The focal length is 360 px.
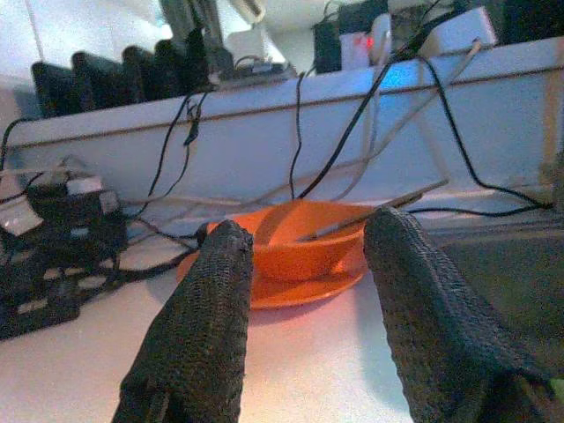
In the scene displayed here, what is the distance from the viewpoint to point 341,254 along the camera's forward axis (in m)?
0.360

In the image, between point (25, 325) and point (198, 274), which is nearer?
point (198, 274)

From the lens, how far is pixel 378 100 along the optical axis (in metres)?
0.507

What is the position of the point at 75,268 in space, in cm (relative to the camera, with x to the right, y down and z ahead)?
(-30.0, 7.6, 50.9)

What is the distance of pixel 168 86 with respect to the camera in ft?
1.988

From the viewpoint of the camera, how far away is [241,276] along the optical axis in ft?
0.268

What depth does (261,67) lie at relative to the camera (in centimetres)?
48.4

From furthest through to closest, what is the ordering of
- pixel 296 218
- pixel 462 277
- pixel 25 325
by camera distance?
pixel 296 218
pixel 25 325
pixel 462 277

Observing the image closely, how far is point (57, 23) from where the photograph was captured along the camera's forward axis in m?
0.760

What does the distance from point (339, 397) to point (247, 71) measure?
0.423 meters

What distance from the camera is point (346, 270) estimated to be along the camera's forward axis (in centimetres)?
37.4

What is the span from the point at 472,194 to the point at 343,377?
1.342ft

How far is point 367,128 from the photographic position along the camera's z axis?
527mm

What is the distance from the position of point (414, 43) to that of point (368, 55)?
0.068 m

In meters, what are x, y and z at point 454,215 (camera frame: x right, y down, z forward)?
(0.250, 0.000, 0.524)

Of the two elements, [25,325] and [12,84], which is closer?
[25,325]

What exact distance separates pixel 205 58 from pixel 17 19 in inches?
16.26

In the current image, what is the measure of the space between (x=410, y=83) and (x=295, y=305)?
352 mm

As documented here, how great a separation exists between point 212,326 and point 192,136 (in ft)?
1.765

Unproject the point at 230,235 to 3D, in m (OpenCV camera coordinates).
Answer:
(-0.014, 0.005, 0.090)

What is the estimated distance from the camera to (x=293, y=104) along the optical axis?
52.2 cm

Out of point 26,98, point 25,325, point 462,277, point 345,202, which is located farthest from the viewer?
point 26,98

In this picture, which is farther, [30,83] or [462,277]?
[30,83]
